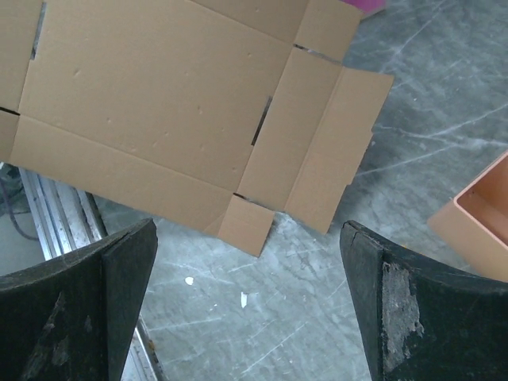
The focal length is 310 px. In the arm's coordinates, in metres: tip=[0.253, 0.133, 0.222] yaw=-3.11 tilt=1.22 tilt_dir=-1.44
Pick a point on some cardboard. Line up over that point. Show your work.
Cardboard: at (141, 102)
Spot straight below the gripper: (304, 262)
Offset right in the image ~ -0.164 m
Offset up in the image ~ 0.169 m
Image right, in the arm's axes = (cos(yaw), sin(yaw)) = (cos(-3.11), sin(-3.11)) = (-1.000, -0.032)
Image up, in the arm's axes = (-sin(yaw), cos(yaw)) = (0.032, -1.000)
Move = offset right * image right + offset up * image up = -0.164 * (-1.000, -0.032) + 0.169 * (0.032, -1.000) = (0.169, -0.164) m
Target = tip + move = (0.253, 0.133) + (0.169, -0.164) = (0.422, -0.031) m
Distance to move = sqrt(0.169**2 + (-0.164)**2) = 0.235 m
Lined up before the move (within 0.02 m)? 0.235 >= 0.02, so no
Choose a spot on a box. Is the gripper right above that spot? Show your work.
Box: at (471, 224)
Spot straight below the gripper: (304, 262)
Offset right in the image ~ 0.144 m
Offset up in the image ~ 0.020 m
Image right, in the arm's axes = (cos(yaw), sin(yaw)) = (cos(-3.11), sin(-3.11)) = (-1.000, -0.032)
Image up, in the arm's axes = (-sin(yaw), cos(yaw)) = (0.032, -1.000)
Move = offset right * image right + offset up * image up = 0.144 * (-1.000, -0.032) + 0.020 * (0.032, -1.000) = (-0.143, -0.025) m
Target = tip + move = (0.253, 0.133) + (-0.143, -0.025) = (0.110, 0.108) m
Distance to move = sqrt((-0.143)**2 + (-0.025)**2) = 0.145 m
Lined up (within 0.02 m)? 0.145 >= 0.02, so no
